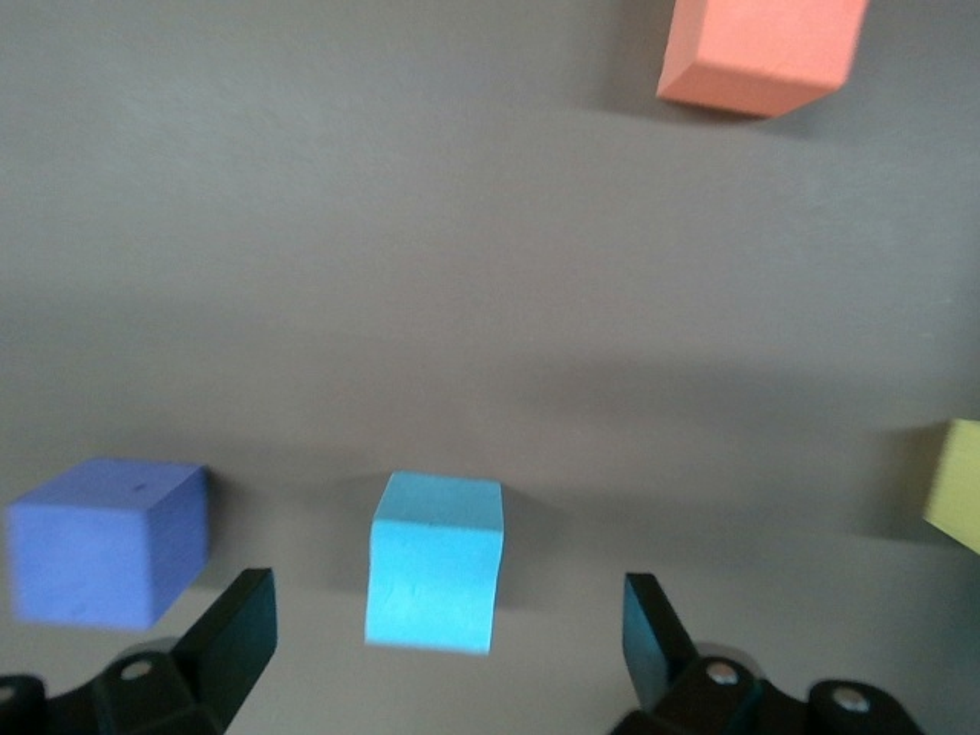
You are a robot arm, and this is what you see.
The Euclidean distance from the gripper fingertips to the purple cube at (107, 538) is 19 centimetres.
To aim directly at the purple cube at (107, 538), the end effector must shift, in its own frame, down.
